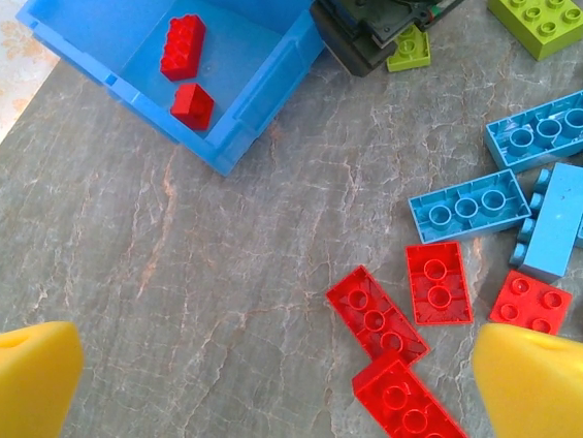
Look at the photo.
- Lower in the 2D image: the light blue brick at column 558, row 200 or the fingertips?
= The fingertips.
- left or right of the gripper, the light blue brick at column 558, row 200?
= right
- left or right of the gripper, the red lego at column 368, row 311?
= right
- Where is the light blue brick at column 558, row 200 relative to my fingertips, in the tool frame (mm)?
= right 157 / down 30 / forward 133
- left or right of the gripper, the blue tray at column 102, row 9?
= left
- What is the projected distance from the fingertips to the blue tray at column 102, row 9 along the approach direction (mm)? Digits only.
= 377
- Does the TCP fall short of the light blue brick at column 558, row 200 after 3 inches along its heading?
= Yes.
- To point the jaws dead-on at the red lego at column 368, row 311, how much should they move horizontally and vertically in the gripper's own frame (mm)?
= right 58 / down 105
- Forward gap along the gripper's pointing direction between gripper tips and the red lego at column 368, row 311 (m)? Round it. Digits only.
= 0.13
